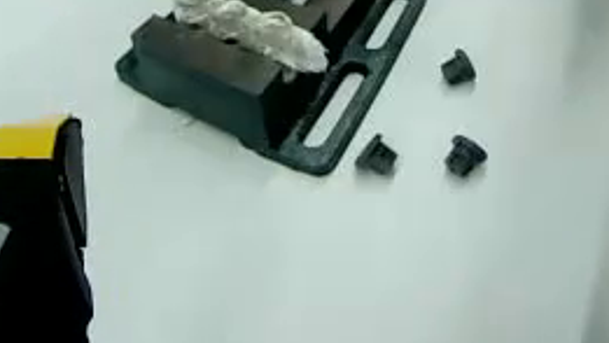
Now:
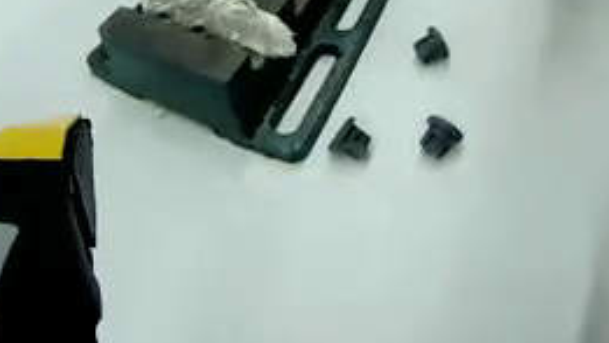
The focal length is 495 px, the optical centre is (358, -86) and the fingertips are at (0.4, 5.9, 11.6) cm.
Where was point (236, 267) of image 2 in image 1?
[256, 275]
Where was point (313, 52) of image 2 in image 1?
[342, 69]
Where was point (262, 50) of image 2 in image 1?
[294, 64]
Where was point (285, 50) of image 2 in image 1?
[317, 65]
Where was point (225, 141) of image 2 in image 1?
[251, 152]
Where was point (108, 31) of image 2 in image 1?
[140, 38]
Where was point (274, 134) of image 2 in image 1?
[301, 147]
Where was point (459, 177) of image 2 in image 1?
[481, 195]
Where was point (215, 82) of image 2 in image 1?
[246, 95]
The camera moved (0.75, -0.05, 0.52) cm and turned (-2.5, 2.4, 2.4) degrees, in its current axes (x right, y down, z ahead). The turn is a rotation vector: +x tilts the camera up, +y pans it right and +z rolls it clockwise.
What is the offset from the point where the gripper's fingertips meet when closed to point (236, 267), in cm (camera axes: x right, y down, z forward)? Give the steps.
Same point in image 1: (256, 275)
Lens distortion: too large to triangulate
Estimated depth ≈ 15.6 cm
Right of the camera ≈ -4.8 cm
Down from the camera ≈ 14.1 cm
Offset = (right, down, depth) - fingertips = (-4.8, 14.1, 15.6) - (0.4, 5.9, 11.6) = (-5.2, 8.2, 4.0) cm
If I closed now, would that point be between the fingertips? no
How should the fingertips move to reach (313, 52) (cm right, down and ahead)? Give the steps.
Same point in image 1: (342, 69)
Lens distortion: small
Corrected for the turn = (342, 69) rotated by (2.5, -2.4, -2.4) degrees = (328, 47)
Disparity in x = 328 - 313 = 15 px
Pixels from centre = 328 - 358 = -30 px
Depth = (focal length × move right - pixels from centre × move ahead) / disparity = (495 × 0.75 - (-30) × 0.52) / 15 = (371.25 - (-15.6)) / 15 = 386.85 / 15 = 25.8 cm
Right of the camera ≈ -2.4 cm
Down from the camera ≈ 7.4 cm
Offset = (right, down, depth) - fingertips = (-2.4, 7.4, 25.8) - (0.4, 5.9, 11.6) = (-2.8, 1.5, 14.2) cm
If I closed now, would that point be between the fingertips? no
